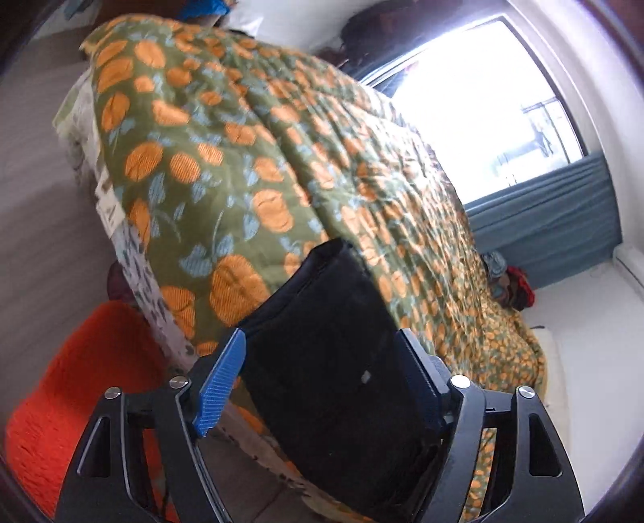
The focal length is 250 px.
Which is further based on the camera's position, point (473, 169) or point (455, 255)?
point (473, 169)

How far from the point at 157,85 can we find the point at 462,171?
2762 mm

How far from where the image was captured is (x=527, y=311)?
72.46 inches

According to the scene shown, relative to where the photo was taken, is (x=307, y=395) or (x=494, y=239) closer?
(x=307, y=395)

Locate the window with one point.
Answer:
(475, 108)

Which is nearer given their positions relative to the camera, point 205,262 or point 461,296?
point 205,262

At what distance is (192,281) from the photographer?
0.518 feet

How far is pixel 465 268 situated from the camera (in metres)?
1.058

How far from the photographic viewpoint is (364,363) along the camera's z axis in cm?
21.3

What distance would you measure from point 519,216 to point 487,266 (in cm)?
62.8

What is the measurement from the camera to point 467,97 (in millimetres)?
1954

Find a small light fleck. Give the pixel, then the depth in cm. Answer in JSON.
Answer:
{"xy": [365, 377], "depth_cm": 21.2}

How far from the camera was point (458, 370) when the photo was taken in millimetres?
618

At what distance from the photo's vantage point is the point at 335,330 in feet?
0.636

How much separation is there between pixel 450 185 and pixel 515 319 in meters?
1.122

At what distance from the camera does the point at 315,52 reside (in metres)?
1.830

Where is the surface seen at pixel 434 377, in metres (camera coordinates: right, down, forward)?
(0.041, 0.039, 0.075)

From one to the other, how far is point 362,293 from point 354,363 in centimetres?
6.4

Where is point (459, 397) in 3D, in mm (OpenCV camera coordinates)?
(46, 43, 64)
